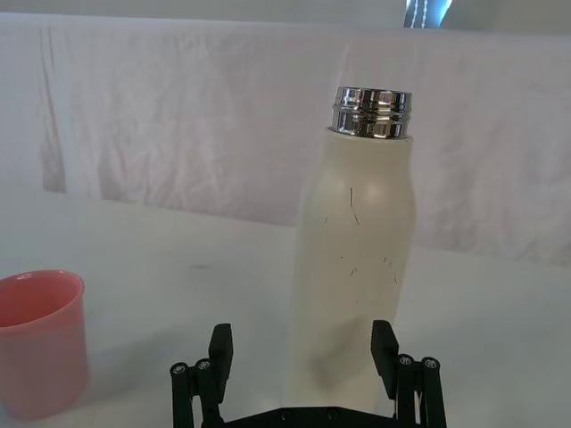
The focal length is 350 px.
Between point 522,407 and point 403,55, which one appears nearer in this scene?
point 522,407

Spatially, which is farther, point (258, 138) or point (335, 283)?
point (258, 138)

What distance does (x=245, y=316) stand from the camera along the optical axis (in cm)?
35.9

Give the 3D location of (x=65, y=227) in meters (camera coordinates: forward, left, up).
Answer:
(0.530, 0.339, -0.013)

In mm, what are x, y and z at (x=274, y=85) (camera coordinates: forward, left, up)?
(564, 23, 217)

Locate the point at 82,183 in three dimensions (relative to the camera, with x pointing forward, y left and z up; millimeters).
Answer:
(711, 420, 74)

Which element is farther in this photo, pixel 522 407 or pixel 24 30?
pixel 24 30

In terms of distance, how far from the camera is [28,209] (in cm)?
59.4

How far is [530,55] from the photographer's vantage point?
19.03 inches

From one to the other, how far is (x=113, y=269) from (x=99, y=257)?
4.3 centimetres

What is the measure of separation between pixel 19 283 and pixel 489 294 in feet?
1.557

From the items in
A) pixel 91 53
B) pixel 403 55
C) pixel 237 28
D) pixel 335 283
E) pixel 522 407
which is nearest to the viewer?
pixel 335 283

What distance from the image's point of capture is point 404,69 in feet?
1.701

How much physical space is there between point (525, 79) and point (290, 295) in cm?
44.9

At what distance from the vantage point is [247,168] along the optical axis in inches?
24.54

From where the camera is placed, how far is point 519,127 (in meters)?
0.515

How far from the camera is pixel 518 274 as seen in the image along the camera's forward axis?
0.476 m

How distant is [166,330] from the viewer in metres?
0.332

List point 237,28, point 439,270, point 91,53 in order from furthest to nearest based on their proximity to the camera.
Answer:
point 91,53, point 237,28, point 439,270

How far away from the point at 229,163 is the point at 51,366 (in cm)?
44.8

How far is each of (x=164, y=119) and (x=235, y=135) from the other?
0.137 m

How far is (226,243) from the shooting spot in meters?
0.512

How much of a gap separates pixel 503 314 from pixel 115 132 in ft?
2.234
